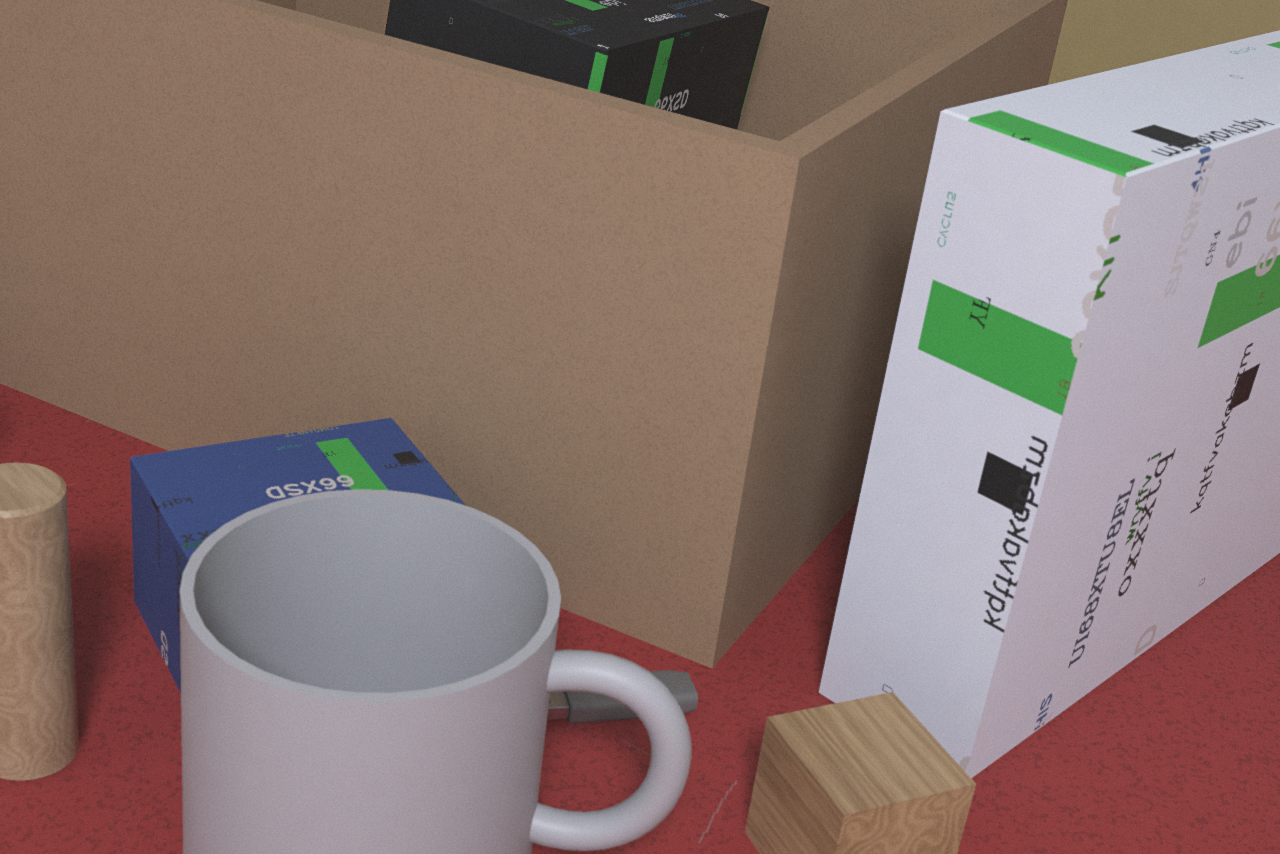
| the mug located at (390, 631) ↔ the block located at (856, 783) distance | 132 millimetres |
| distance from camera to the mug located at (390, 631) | 451 millimetres |
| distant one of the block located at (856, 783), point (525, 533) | point (525, 533) |
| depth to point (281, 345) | 560 millimetres |
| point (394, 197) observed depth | 514 millimetres |
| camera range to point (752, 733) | 499 millimetres |
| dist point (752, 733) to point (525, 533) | 101 millimetres |
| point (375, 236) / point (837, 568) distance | 200 millimetres |
